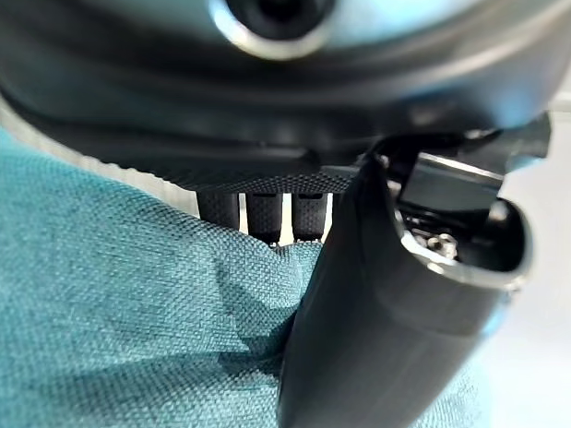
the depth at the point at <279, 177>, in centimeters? 8.9 cm
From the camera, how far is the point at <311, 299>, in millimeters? 88 mm
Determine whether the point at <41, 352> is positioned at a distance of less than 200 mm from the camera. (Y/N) Y
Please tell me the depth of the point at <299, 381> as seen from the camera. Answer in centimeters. 9.5 cm
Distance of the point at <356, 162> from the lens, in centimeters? 7.6 cm
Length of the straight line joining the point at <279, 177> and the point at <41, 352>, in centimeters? 9.9 cm
